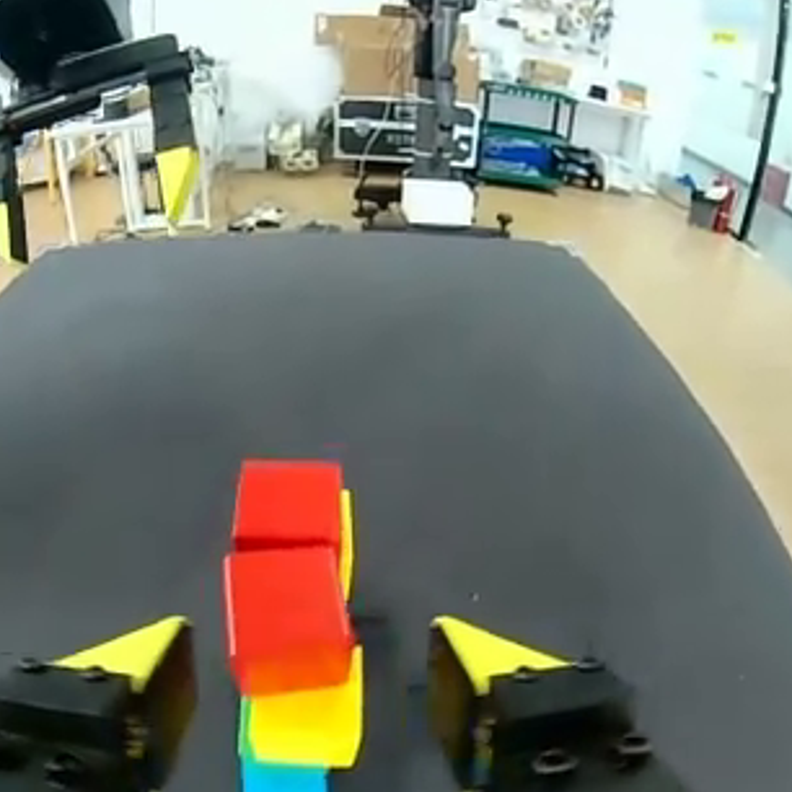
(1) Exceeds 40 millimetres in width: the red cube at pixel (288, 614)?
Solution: No.
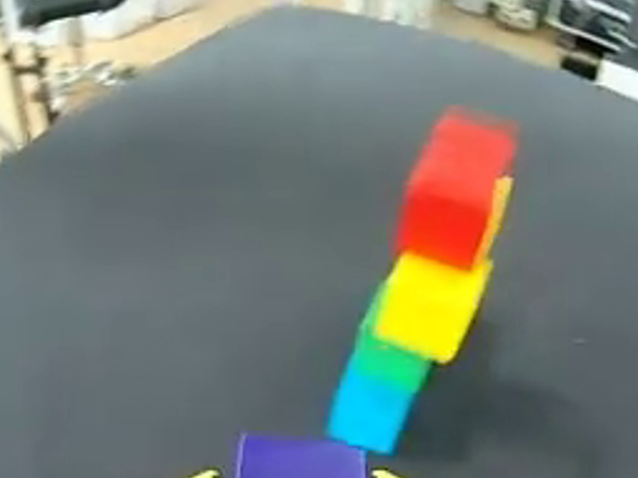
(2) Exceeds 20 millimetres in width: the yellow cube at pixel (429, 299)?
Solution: Yes.
